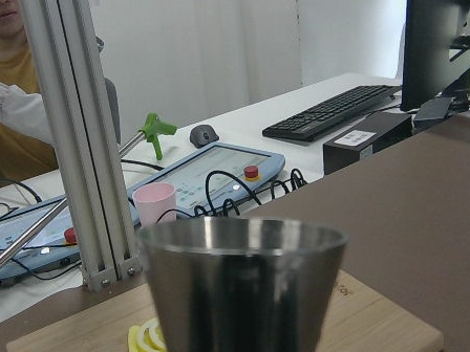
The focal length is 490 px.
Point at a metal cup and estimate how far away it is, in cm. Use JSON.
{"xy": [240, 286], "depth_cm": 16.3}
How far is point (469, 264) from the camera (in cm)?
51.8
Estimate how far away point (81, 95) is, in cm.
49.9
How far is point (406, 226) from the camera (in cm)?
60.2
